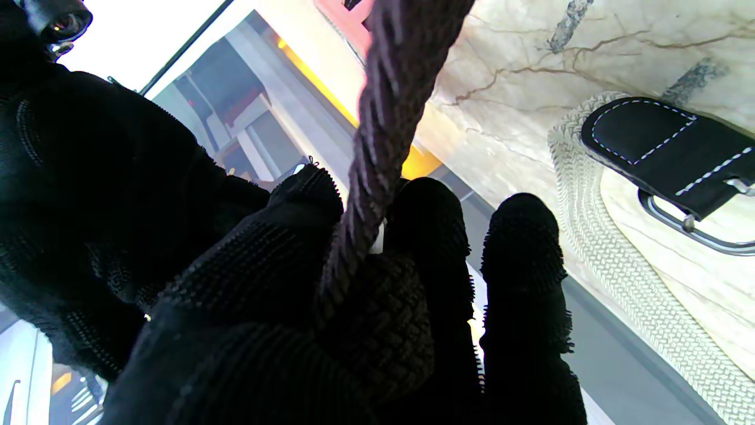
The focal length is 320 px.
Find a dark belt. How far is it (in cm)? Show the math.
Position in the image: (680, 152)
Edge pixels: (657, 218), (699, 115)
Apparent span = sqrt((699 - 657)**2 + (218 - 115)**2) = 111 px
Real span ~ 4.3 cm
Distance = focal length * real span / apparent span = 320 * 4.3 / 111 = 12.4 cm
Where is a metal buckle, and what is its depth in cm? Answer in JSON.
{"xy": [735, 248], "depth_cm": 10.1}
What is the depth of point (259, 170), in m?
0.678
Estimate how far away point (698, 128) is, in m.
0.120
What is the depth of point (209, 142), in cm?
79.2
